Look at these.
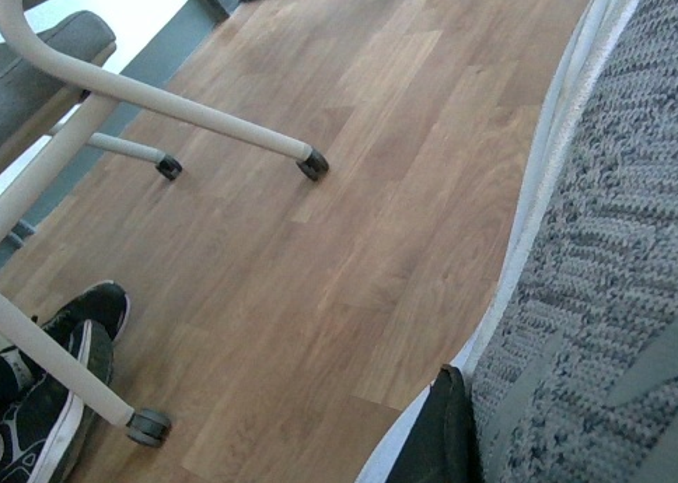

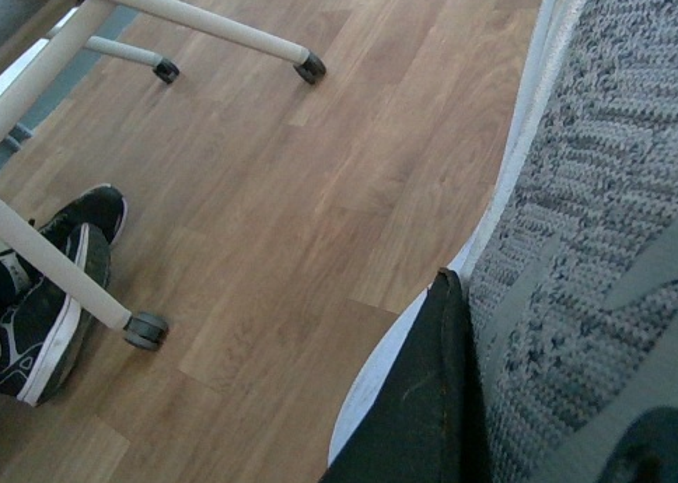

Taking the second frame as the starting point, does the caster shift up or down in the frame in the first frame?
down
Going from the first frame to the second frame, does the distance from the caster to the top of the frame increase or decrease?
decrease
